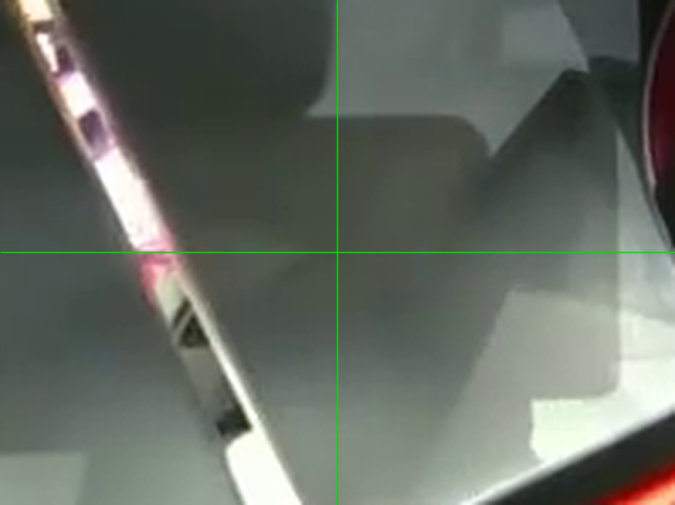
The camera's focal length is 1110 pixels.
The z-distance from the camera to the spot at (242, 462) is fifteen centimetres.
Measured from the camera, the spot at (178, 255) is fourteen centimetres away.
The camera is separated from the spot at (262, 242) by fifteen centimetres.
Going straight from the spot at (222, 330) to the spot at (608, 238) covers five centimetres.
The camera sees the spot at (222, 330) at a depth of fifteen centimetres.
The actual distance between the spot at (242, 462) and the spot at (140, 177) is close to four centimetres.
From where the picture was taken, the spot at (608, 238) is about fifteen centimetres away.
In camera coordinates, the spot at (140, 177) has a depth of fourteen centimetres.
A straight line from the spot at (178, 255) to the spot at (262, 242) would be one centimetre long.
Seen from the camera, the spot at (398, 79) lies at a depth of fifteen centimetres.
